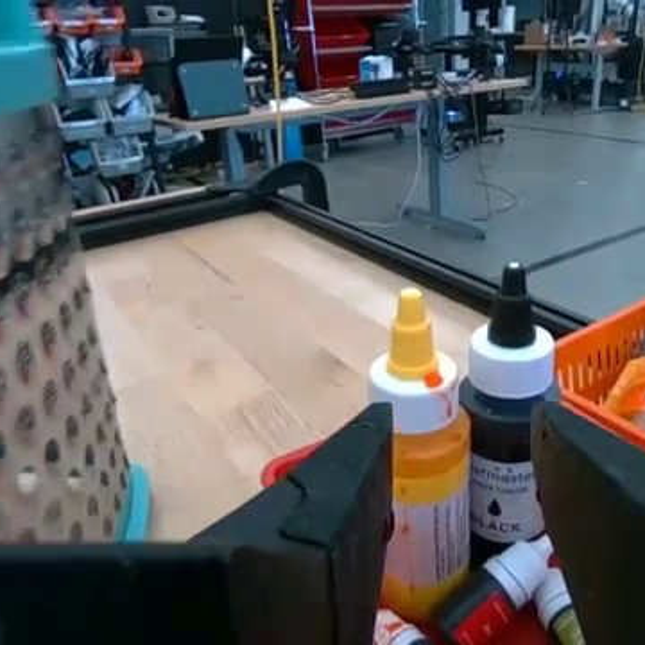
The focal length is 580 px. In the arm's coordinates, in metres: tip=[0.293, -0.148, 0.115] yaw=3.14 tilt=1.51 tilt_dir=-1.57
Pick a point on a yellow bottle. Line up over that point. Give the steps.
Yellow bottle: at (414, 375)
Where the gripper would land: below the picture
Gap right in the picture ≈ -0.009 m
Gap up in the picture ≈ 0.052 m
Picture right, in the arm's axes = (cos(yaw), sin(yaw)) = (cos(3.14), sin(3.14)) = (-1.000, 0.002)
Picture up, in the arm's axes = (-sin(yaw), cos(yaw)) = (-0.002, -1.000)
Move = gap right × picture right + gap up × picture up = -0.009 × (-1.000, 0.002) + 0.052 × (-0.002, -1.000) = (0.009, -0.052) m
New position = tip + move = (0.293, -0.148) + (0.009, -0.052) = (0.302, -0.200) m
Length of the move = √(0.009² + (-0.052)²) = 0.053 m
Lined up already (within 0.02 m)? 0.053 ≥ 0.02, so no
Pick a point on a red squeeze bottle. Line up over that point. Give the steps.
Red squeeze bottle: at (475, 615)
Where the gripper would land: below the picture
Gap right in the picture ≈ 0.006 m
Gap up in the picture ≈ 0.036 m
Picture right, in the arm's axes = (cos(yaw), sin(yaw)) = (cos(3.14), sin(3.14)) = (-1.000, 0.002)
Picture up, in the arm's axes = (-sin(yaw), cos(yaw)) = (-0.002, -1.000)
Move = gap right × picture right + gap up × picture up = 0.006 × (-1.000, 0.002) + 0.036 × (-0.002, -1.000) = (-0.006, -0.036) m
New position = tip + move = (0.293, -0.148) + (-0.006, -0.036) = (0.287, -0.184) m
Length of the move = √((-0.006)² + (-0.036)²) = 0.036 m
Lined up already (within 0.02 m)? 0.036 ≥ 0.02, so no
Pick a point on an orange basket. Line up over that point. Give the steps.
Orange basket: at (593, 350)
Where the gripper would land: below the picture
Gap right in the picture ≈ 0.075 m
Gap up in the picture ≈ 0.153 m
Picture right, in the arm's axes = (cos(yaw), sin(yaw)) = (cos(3.14), sin(3.14)) = (-1.000, 0.002)
Picture up, in the arm's axes = (-sin(yaw), cos(yaw)) = (-0.002, -1.000)
Move = gap right × picture right + gap up × picture up = 0.075 × (-1.000, 0.002) + 0.153 × (-0.002, -1.000) = (-0.075, -0.153) m
New position = tip + move = (0.293, -0.148) + (-0.075, -0.153) = (0.218, -0.301) m
Length of the move = √((-0.075)² + (-0.153)²) = 0.170 m
Lined up already (within 0.02 m)? 0.170 ≥ 0.02, so no
